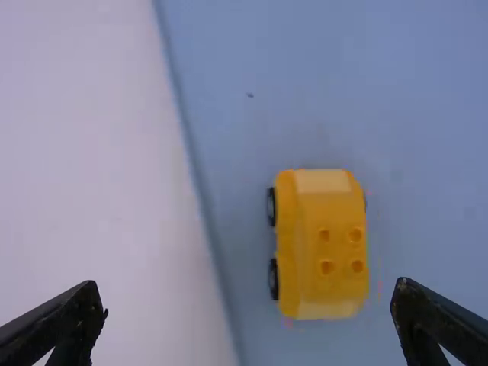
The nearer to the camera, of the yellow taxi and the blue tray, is the yellow taxi.
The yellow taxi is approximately 5.4 centimetres in width.
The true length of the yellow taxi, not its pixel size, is 8.9 centimetres.
